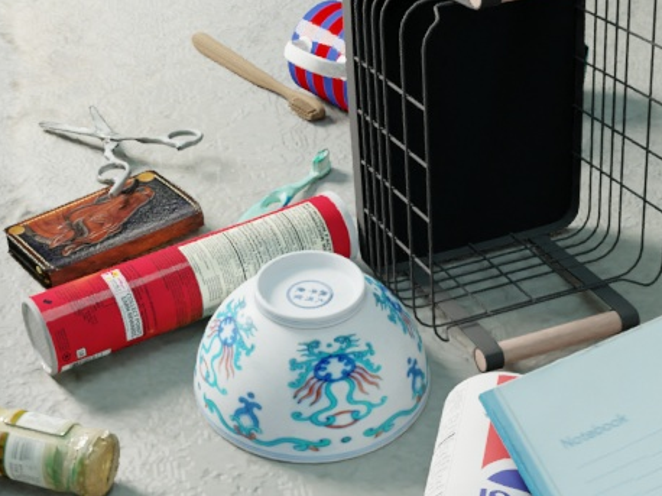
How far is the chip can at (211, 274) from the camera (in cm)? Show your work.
Edges: (30, 341), (347, 218)
Real size across the view: about 21.7 cm
Size in the image = sqrt((347 - 30)^2 + (341 - 218)^2) = 340 px
Focal length: about 1330 px
Distance from the camera = focal length * real size / size in the image = 1330 * 21.7 / 340 = 84.9 cm
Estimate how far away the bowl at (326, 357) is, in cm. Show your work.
Edges: (196, 357), (427, 357)
Real size across the view: about 13.7 cm
Size in the image = 427 - 196 = 231 px
Distance from the camera = focal length * real size / size in the image = 1330 * 13.7 / 231 = 78.9 cm
